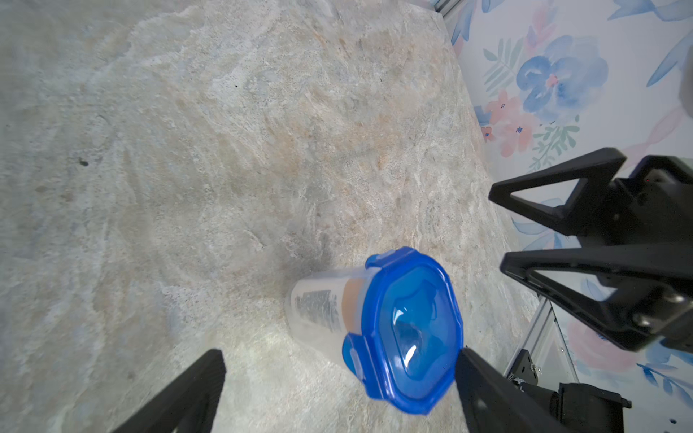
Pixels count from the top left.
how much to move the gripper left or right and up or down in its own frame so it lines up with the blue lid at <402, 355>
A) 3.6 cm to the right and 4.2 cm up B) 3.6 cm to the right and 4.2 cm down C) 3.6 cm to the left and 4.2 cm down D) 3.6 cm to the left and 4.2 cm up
B
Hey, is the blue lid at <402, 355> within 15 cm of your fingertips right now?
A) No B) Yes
B
